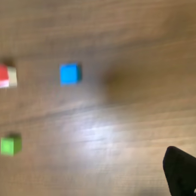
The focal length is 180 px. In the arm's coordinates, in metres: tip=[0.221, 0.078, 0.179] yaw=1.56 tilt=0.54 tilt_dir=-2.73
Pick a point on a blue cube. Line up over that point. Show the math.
Blue cube: at (69, 73)
Going straight down, the gripper lands at: (107, 118)
Offset right in the picture ≈ -0.056 m
Offset up in the picture ≈ 0.068 m
Picture right, in the arm's axes = (cos(yaw), sin(yaw)) = (cos(1.56), sin(1.56)) = (0.011, 1.000)
Picture up, in the arm's axes = (-sin(yaw), cos(yaw)) = (-1.000, 0.011)
Move = offset right × picture right + offset up × picture up = -0.056 × (0.011, 1.000) + 0.068 × (-1.000, 0.011) = (-0.069, -0.055) m
Goal = tip + move = (0.221, 0.078) + (-0.069, -0.055) = (0.152, 0.023) m
Length of the move = √((-0.069)² + (-0.055)²) = 0.088 m
Lined up before the move (within 0.02 m)? 0.088 ≥ 0.02, so no
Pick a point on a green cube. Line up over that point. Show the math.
Green cube: at (11, 145)
Going straight down, the gripper lands at: (107, 118)
Offset right in the picture ≈ -0.159 m
Offset up in the picture ≈ -0.054 m
Picture right, in the arm's axes = (cos(yaw), sin(yaw)) = (cos(1.56), sin(1.56)) = (0.011, 1.000)
Picture up, in the arm's axes = (-sin(yaw), cos(yaw)) = (-1.000, 0.011)
Move = offset right × picture right + offset up × picture up = -0.159 × (0.011, 1.000) + (-0.054) × (-1.000, 0.011) = (0.052, -0.160) m
Goal = tip + move = (0.221, 0.078) + (0.052, -0.160) = (0.273, -0.082) m
Length of the move = √(0.052² + (-0.160)²) = 0.168 m
Lined up before the move (within 0.02 m)? 0.168 ≥ 0.02, so no
